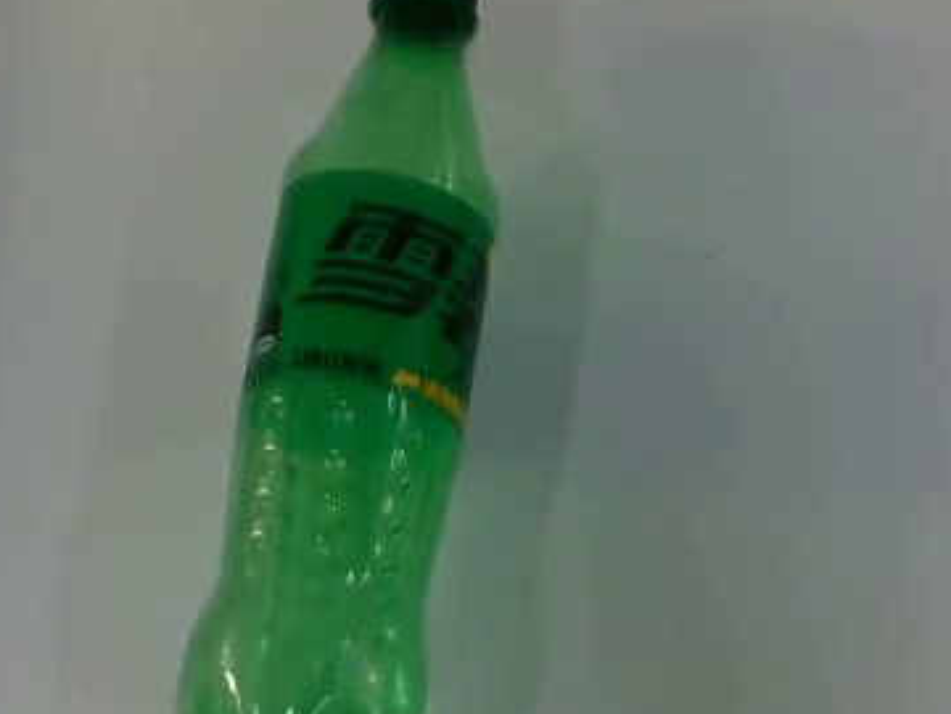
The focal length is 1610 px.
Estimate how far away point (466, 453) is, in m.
0.462
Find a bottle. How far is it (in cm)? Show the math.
Location: (307, 651)
Edge pixels: (250, 352), (469, 385)
Apparent size = sqrt((469 - 250)^2 + (385 - 352)^2) = 221 px
Actual size: about 5.8 cm
Distance = focal length * actual size / apparent size = 1610 * 5.8 / 221 = 42.3 cm
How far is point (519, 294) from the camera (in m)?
0.476
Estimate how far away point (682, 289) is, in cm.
47.4
